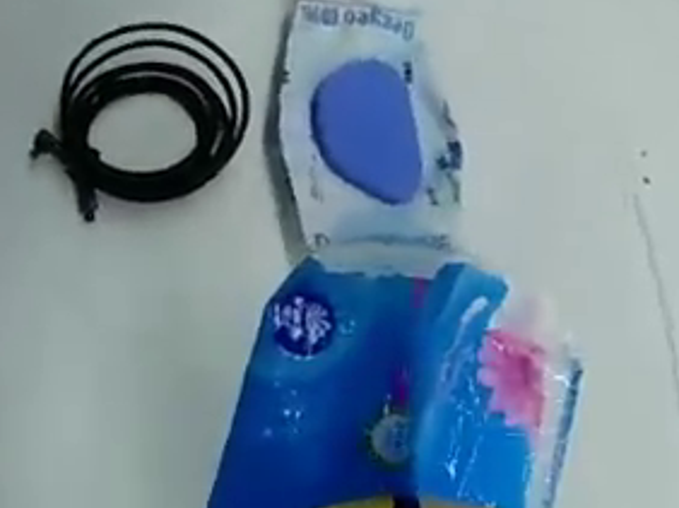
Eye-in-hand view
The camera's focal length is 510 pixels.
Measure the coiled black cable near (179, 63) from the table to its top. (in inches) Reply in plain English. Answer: Its top is 1.1 inches up.
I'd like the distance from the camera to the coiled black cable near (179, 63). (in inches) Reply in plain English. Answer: Roughly 11.5 inches.
